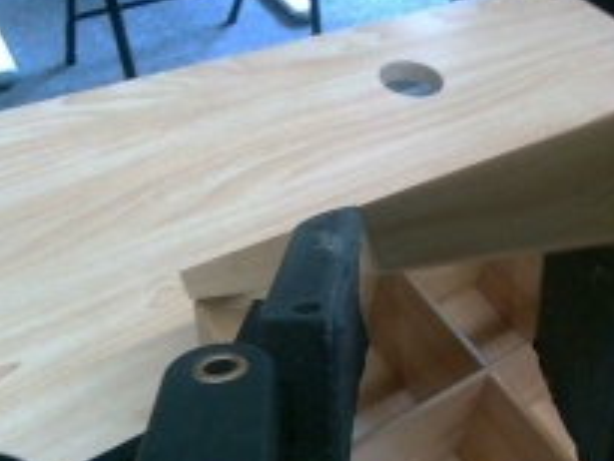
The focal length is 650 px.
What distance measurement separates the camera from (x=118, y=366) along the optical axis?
314mm

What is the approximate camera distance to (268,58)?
508 mm

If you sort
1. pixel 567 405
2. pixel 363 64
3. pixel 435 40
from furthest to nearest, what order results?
pixel 435 40
pixel 363 64
pixel 567 405

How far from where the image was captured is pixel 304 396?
77mm

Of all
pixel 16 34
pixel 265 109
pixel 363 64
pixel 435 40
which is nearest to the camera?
pixel 265 109

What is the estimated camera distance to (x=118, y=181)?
0.40m

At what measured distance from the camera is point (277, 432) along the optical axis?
0.216 ft

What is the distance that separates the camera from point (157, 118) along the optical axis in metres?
0.45

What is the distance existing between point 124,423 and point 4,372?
0.203 feet

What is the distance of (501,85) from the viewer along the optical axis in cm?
49.8

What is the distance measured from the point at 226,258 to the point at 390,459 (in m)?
0.10

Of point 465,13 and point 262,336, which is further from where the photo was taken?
point 465,13

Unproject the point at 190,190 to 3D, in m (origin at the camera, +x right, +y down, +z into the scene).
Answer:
(-0.068, -0.024, 0.401)

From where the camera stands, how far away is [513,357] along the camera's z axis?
30.8cm

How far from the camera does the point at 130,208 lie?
1.272ft

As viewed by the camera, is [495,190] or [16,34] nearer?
[495,190]

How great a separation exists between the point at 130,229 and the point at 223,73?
0.541 feet

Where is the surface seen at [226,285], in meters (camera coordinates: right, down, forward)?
(-0.029, 0.021, 0.247)

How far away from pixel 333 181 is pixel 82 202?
0.15 m

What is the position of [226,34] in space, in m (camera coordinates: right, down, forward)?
(-0.197, -0.492, 1.680)

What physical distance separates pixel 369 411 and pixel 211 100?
0.852 feet

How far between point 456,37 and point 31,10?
1.46 m

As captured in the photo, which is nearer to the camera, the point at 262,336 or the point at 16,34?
the point at 262,336
